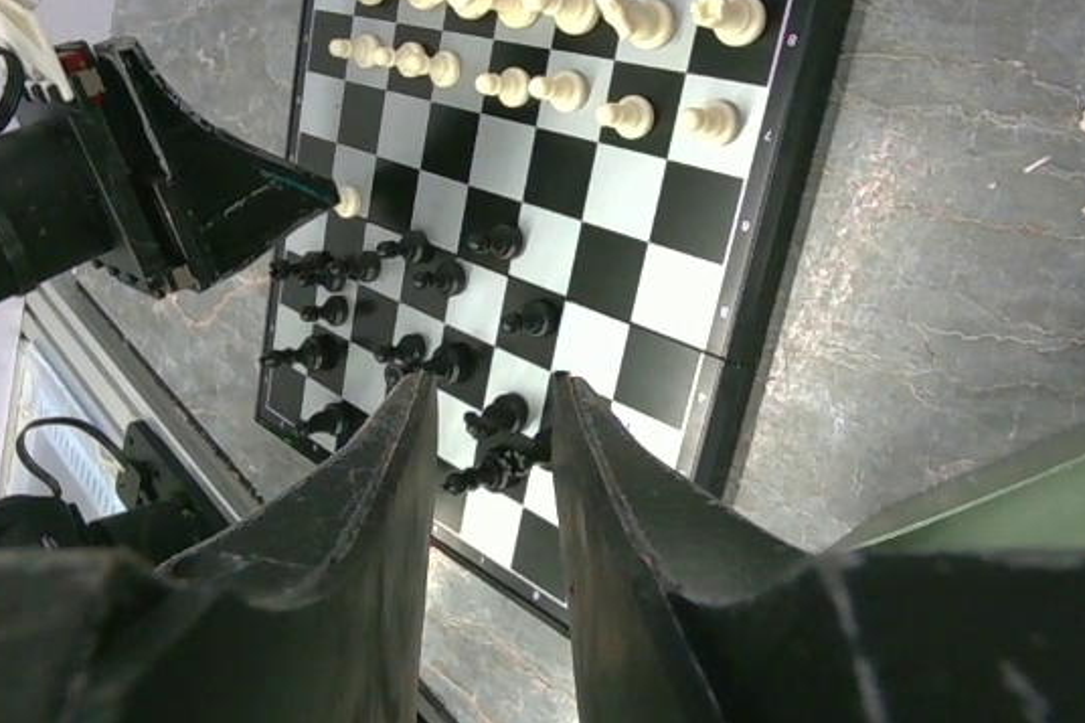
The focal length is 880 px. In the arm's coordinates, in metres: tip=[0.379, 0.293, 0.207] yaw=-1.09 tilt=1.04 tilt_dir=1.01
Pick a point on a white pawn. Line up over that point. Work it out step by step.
White pawn: pixel (707, 120)
Going straight down, the gripper lands at: (864, 318)
Error right in the picture ≈ -0.040 m
Error up in the picture ≈ 0.067 m
Picture right, in the arm's axes = (cos(yaw), sin(yaw)) = (cos(-1.09), sin(-1.09)) = (0.462, -0.887)
Picture up, in the arm's axes = (-sin(yaw), cos(yaw)) = (0.887, 0.462)
Move = error right * picture right + error up * picture up = -0.040 * (0.462, -0.887) + 0.067 * (0.887, 0.462) = (0.041, 0.066) m
New position = tip + move = (0.379, 0.293) + (0.041, 0.066) = (0.420, 0.359) m
Distance to move = sqrt(0.041^2 + 0.066^2) = 0.078 m
Lined up before moving (within 0.02 m)? 0.078 >= 0.02, so no
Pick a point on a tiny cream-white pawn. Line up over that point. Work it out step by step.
Tiny cream-white pawn: pixel (630, 116)
Going straight down, the gripper lands at: (864, 318)
Error right in the picture ≈ -0.074 m
Error up in the picture ≈ 0.072 m
Picture right, in the arm's axes = (cos(yaw), sin(yaw)) = (cos(-1.09), sin(-1.09)) = (0.462, -0.887)
Picture up, in the arm's axes = (-sin(yaw), cos(yaw)) = (0.887, 0.462)
Move = error right * picture right + error up * picture up = -0.074 * (0.462, -0.887) + 0.072 * (0.887, 0.462) = (0.030, 0.099) m
New position = tip + move = (0.379, 0.293) + (0.030, 0.099) = (0.409, 0.392) m
Distance to move = sqrt(0.030^2 + 0.099^2) = 0.103 m
Lined up before moving (within 0.02 m)? 0.103 >= 0.02, so no
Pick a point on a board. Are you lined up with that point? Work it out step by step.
Board: pixel (654, 217)
Going straight down, the gripper lands at: (864, 318)
Error right in the picture ≈ -0.071 m
Error up in the picture ≈ 0.036 m
Picture right, in the arm's axes = (cos(yaw), sin(yaw)) = (cos(-1.09), sin(-1.09)) = (0.462, -0.887)
Picture up, in the arm's axes = (-sin(yaw), cos(yaw)) = (0.887, 0.462)
Move = error right * picture right + error up * picture up = -0.071 * (0.462, -0.887) + 0.036 * (0.887, 0.462) = (-0.001, 0.080) m
New position = tip + move = (0.379, 0.293) + (-0.001, 0.080) = (0.378, 0.373) m
Distance to move = sqrt((-0.001)^2 + 0.080^2) = 0.080 m
Lined up (within 0.02 m)? 0.080 >= 0.02, so no
